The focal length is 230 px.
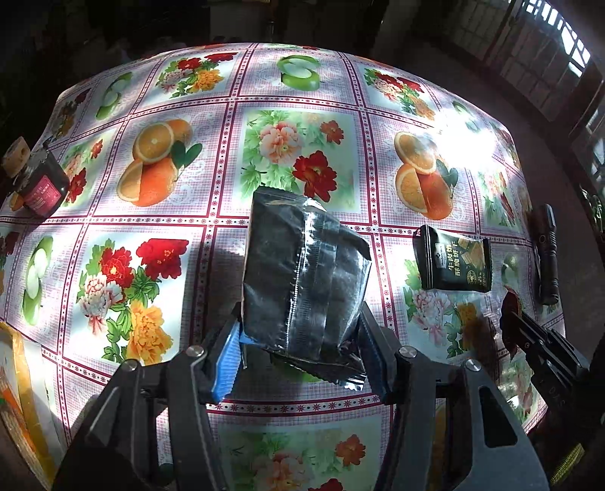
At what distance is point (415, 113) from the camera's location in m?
0.206

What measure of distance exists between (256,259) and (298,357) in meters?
0.049

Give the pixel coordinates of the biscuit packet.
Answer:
(452, 263)

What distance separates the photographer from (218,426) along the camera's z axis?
0.325 feet

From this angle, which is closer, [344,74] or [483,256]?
[483,256]

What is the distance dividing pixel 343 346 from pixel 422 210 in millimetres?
144

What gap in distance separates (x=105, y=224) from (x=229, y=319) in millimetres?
143

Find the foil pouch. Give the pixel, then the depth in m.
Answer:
(303, 272), 0.104 m

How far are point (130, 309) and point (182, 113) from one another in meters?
0.178

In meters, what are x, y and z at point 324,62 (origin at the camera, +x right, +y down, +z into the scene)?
(0.030, -0.224, 0.211)

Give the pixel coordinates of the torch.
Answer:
(545, 257)

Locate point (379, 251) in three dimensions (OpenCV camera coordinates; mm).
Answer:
(59, 2, 167)

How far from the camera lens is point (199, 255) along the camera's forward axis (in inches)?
5.64

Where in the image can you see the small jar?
[42,185]

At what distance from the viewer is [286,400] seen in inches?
4.44

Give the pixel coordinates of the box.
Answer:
(23,397)

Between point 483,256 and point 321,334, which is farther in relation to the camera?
point 483,256

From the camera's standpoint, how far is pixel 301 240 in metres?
0.110

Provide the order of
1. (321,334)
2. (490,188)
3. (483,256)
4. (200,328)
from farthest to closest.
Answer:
(490,188) > (483,256) > (200,328) > (321,334)

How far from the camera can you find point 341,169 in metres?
0.178

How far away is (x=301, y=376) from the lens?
0.120 meters

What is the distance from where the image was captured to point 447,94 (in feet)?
0.817
